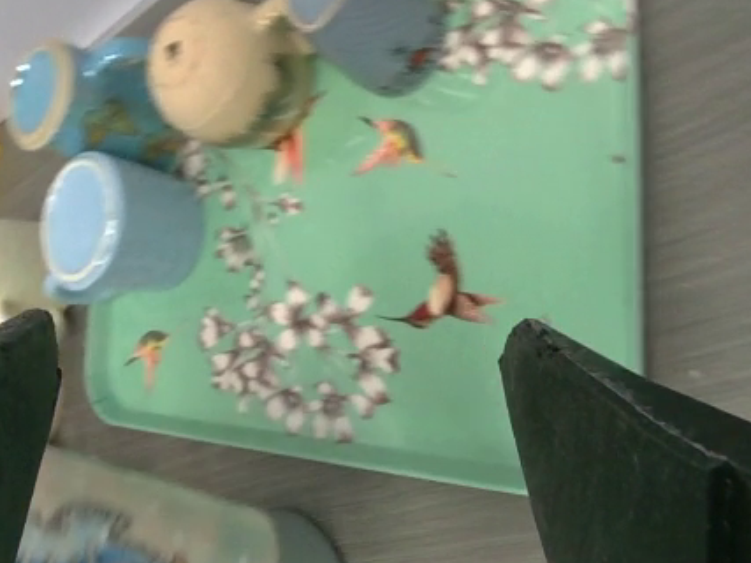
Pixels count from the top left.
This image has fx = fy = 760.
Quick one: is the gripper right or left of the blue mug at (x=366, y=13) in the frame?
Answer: left
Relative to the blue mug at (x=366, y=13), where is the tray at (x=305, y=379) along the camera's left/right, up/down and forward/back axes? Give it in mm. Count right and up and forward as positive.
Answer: (-32, -215, 86)
